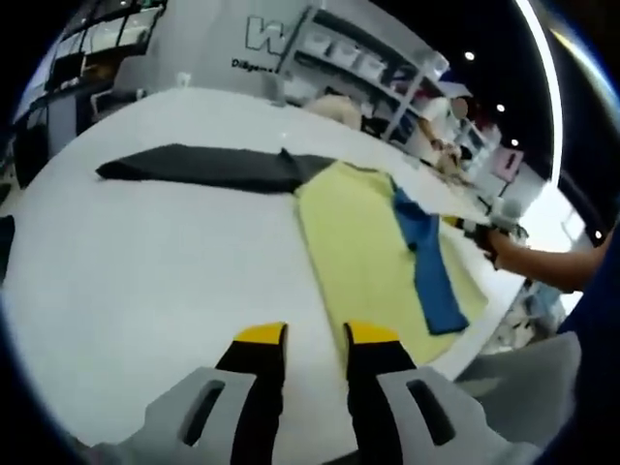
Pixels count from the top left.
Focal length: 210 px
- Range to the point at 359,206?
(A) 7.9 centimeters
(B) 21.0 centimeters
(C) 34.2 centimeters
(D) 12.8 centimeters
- (C) 34.2 centimeters
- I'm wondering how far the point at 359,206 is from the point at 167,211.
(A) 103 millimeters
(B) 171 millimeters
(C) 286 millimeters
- (C) 286 millimeters
